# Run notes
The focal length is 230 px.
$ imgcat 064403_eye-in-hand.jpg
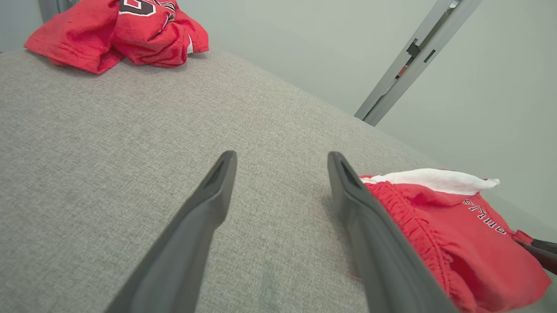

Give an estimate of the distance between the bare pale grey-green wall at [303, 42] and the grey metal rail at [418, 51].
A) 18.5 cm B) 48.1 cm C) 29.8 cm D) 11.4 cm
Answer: C)
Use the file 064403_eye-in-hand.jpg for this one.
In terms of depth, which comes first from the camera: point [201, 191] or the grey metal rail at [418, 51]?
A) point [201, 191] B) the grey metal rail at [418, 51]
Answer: A)
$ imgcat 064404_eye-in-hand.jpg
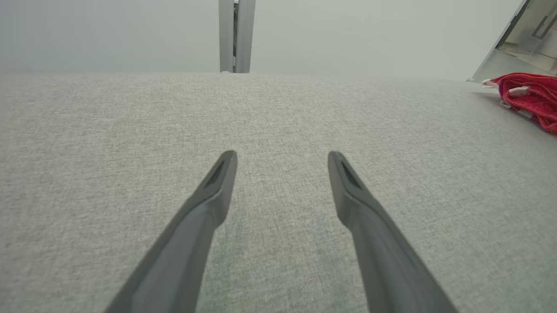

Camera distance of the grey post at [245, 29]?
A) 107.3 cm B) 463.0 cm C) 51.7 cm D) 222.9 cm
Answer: C)
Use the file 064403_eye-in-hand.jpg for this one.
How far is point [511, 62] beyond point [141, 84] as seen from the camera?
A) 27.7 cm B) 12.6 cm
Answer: A)
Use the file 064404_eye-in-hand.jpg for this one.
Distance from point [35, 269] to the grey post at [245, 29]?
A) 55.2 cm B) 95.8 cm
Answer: A)
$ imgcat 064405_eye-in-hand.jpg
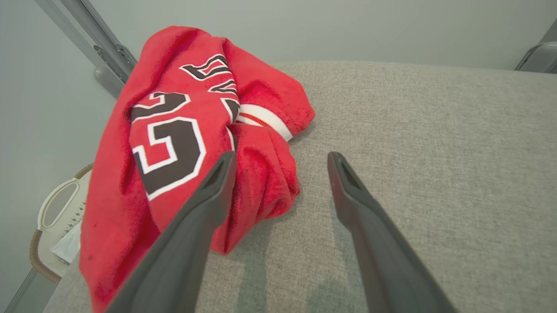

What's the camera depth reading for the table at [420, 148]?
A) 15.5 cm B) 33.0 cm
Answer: A)
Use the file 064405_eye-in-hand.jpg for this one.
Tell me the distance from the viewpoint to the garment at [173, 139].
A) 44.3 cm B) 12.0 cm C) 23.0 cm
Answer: B)
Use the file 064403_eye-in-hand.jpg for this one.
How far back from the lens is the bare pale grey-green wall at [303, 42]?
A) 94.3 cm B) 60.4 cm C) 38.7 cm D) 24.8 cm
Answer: B)
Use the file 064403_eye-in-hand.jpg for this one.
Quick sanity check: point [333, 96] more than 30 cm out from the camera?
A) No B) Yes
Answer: B)
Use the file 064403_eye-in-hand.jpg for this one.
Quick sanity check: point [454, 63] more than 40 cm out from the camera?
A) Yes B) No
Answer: A)
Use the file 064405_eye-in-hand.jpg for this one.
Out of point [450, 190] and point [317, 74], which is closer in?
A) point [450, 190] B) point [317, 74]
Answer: A)
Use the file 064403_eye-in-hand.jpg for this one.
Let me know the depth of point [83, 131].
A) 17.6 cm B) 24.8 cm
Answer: A)
